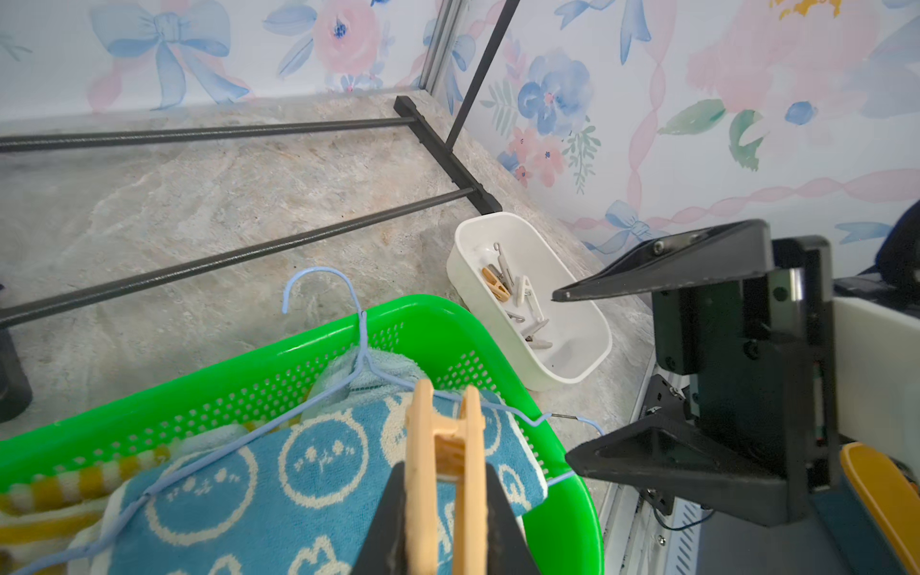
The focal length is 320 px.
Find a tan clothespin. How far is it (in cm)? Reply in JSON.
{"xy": [445, 444], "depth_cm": 8.7}
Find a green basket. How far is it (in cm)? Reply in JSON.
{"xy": [419, 326], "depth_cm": 31.4}
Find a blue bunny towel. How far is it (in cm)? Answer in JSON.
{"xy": [276, 510], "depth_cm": 17.5}
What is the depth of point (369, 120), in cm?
56.6
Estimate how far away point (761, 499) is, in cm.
12.9
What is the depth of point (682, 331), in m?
0.171
